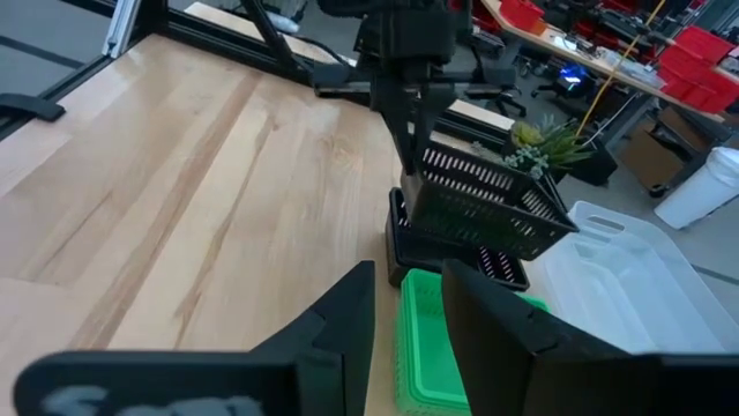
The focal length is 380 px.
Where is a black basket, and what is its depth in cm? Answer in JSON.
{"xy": [478, 202], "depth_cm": 32.8}
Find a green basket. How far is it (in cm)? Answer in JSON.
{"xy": [432, 393], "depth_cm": 26.7}
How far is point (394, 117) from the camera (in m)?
0.336
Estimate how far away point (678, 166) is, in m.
2.937
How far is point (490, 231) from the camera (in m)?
0.351
